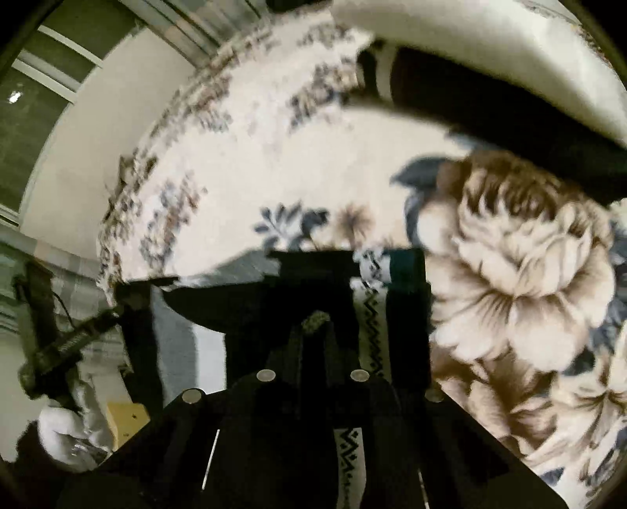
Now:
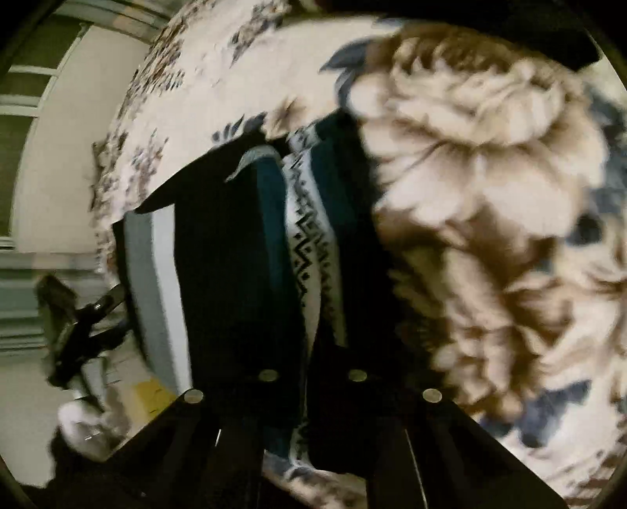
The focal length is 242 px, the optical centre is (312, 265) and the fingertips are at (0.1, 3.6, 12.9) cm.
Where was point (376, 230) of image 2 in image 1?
[425, 360]
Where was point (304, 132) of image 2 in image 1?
[376, 263]
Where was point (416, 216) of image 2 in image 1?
[456, 353]
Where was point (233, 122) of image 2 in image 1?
[288, 205]
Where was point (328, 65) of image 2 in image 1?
[398, 179]
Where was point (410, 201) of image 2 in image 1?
[453, 341]
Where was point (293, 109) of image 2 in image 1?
[358, 219]
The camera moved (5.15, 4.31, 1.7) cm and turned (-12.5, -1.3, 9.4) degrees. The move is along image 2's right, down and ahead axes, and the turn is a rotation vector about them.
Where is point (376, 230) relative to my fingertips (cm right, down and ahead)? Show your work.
Match in image 1: (425, 360)
Lens distortion: too large to triangulate
Estimated depth ≈ 14.8 cm
Right of the camera = (x - centre x) · depth / focal length = (376 - 312) · 14.8 / 242 = 3.9 cm
Down from the camera = (y - centre y) · depth / focal length = (230 - 265) · 14.8 / 242 = -2.1 cm
From the fingertips = (right, down, depth) - fingertips = (3.9, -2.1, 14.8) - (0.1, 3.6, 12.9) = (3.8, -5.7, 1.9) cm
Would the fingertips close on that exact spot? no
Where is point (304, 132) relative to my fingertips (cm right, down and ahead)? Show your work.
Match in image 1: (376, 263)
Lens distortion: noticeable, but triangulation still works here
With the camera's turn undone = (376, 263) rotated by (12.5, 1.3, -9.4) degrees = (378, 198)
Parallax in x = 378 - 304 = 74 px
Pixels from centre = 378 - 312 = 66 px
Depth = (focal length · move right - pixels from centre · move ahead) / parallax = (242 · 5.15 - 66 · 1.7) / 74 = (1246.3 - 112.2) / 74 = 1134.1 / 74 = 15.3 cm
Right of the camera ≈ -0.6 cm
Down from the camera ≈ -9.4 cm
From the fingertips = (right, down, depth) - fingertips = (-0.6, -9.4, 15.3) - (0.1, 3.6, 12.9) = (-0.7, -13.0, 2.4) cm
Would the fingertips close on that exact spot? no
